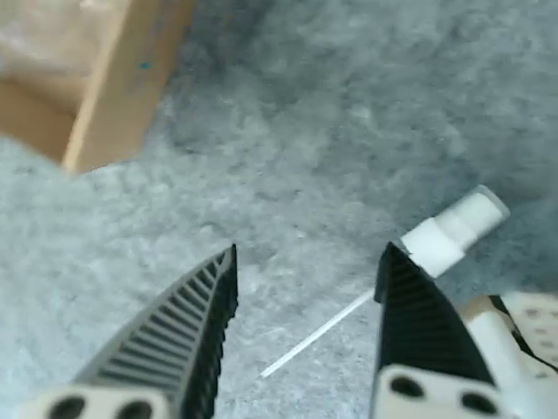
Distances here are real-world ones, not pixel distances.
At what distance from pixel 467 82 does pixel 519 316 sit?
0.342 feet

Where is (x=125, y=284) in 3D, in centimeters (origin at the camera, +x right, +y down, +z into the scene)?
(-8.9, 4.3, 23.0)

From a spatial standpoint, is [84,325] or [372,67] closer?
[372,67]

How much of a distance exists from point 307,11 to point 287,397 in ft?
0.669

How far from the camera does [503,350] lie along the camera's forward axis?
171mm

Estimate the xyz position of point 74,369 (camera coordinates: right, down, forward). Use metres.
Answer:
(-0.133, 0.104, 0.259)

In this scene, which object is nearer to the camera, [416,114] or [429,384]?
[429,384]

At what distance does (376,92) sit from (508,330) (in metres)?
0.120

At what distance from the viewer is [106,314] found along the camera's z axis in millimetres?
240

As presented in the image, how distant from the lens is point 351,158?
185 millimetres

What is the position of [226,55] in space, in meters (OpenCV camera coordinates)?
(-0.023, -0.069, 0.180)

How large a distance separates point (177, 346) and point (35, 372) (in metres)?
0.239

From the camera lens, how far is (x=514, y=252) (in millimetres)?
185

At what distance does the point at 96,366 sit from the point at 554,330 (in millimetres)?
182

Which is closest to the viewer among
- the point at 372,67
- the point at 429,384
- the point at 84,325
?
the point at 429,384

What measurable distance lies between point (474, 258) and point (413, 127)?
0.069 meters

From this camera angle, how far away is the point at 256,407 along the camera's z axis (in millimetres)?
242

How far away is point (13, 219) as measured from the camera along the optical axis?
0.229 metres

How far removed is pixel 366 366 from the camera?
217mm

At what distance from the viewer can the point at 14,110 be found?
0.186m

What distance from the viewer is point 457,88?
0.553 ft

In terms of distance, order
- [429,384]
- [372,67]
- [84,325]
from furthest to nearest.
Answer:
[84,325], [372,67], [429,384]

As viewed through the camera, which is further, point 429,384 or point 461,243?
point 461,243
